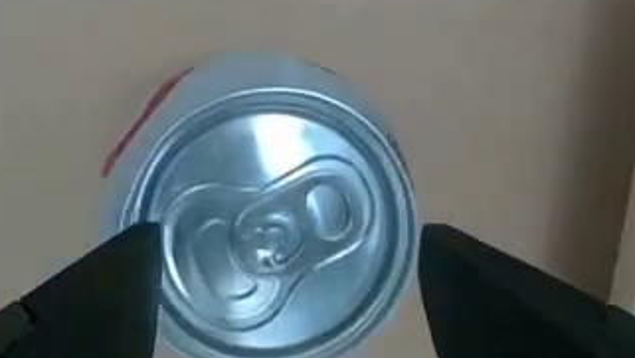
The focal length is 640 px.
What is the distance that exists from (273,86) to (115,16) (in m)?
0.130

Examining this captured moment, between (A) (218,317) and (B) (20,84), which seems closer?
(A) (218,317)

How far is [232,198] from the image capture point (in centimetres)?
11.4

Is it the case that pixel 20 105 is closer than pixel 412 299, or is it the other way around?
pixel 20 105

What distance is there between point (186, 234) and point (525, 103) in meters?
0.185

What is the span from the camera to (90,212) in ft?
0.747

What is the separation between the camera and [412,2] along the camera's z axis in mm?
244

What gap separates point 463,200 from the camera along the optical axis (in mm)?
263

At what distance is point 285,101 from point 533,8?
17.5 centimetres

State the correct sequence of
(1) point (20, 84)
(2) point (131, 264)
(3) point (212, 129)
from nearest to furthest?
(2) point (131, 264)
(3) point (212, 129)
(1) point (20, 84)

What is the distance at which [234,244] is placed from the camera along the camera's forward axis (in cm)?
11.5

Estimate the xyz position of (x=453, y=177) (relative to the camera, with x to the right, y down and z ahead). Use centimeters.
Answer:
(5.2, -0.1, 26.0)

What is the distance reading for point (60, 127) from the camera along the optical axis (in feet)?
0.721

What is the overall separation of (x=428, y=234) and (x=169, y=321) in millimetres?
48

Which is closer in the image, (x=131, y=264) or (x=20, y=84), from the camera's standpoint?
(x=131, y=264)

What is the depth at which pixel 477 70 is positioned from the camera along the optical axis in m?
0.255

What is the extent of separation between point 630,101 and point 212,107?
0.216m

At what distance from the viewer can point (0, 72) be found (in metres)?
0.211

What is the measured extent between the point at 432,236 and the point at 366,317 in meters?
0.025

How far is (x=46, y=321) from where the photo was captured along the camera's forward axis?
67 millimetres

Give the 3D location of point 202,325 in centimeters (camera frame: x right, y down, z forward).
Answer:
(-2.1, 2.6, 11.5)

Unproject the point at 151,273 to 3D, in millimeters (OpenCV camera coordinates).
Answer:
(-25, 14, 93)

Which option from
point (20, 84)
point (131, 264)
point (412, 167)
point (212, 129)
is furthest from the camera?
point (412, 167)
